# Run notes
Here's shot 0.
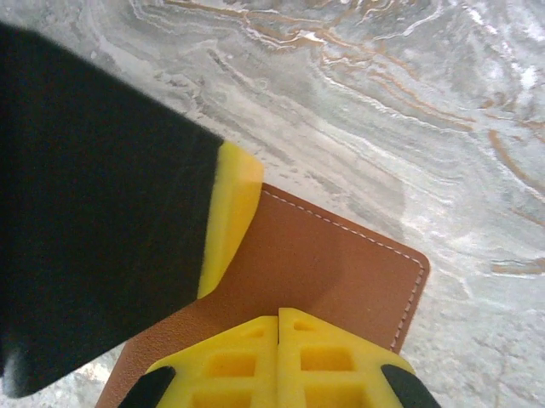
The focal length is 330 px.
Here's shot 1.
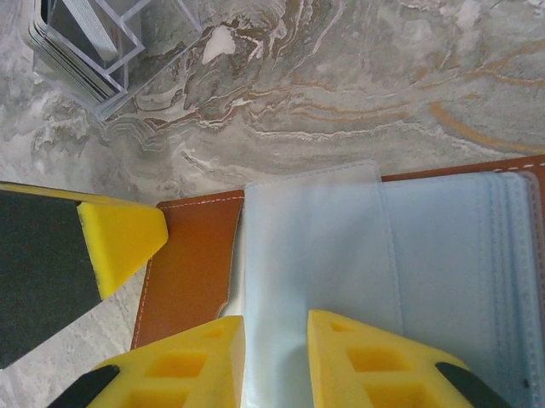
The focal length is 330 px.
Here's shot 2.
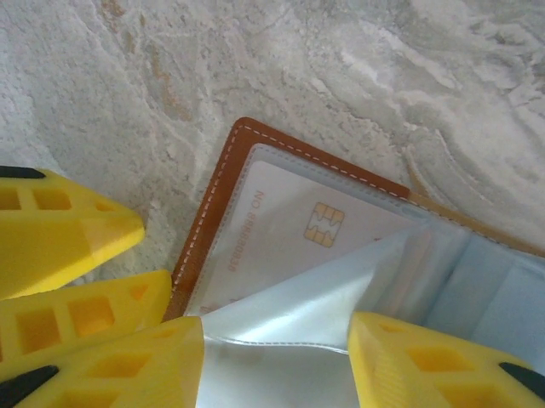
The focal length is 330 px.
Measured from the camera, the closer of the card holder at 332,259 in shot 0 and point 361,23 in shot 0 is the card holder at 332,259 in shot 0.
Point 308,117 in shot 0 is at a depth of twelve centimetres.
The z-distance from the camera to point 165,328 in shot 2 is eight centimetres.
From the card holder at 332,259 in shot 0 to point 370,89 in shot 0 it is seven centimetres.
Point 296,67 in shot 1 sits thirteen centimetres from the camera.
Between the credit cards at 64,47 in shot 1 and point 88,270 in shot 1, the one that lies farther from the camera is the credit cards at 64,47 in shot 1.
